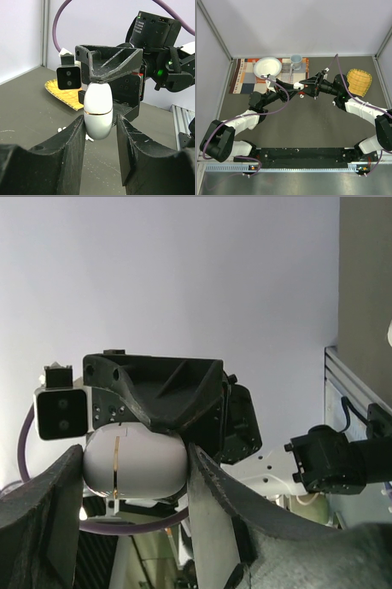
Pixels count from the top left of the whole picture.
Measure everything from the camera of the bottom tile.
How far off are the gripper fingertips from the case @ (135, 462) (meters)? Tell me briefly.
Measured at the fingertips, my distance to the case @ (135, 462) is 0.014 meters.
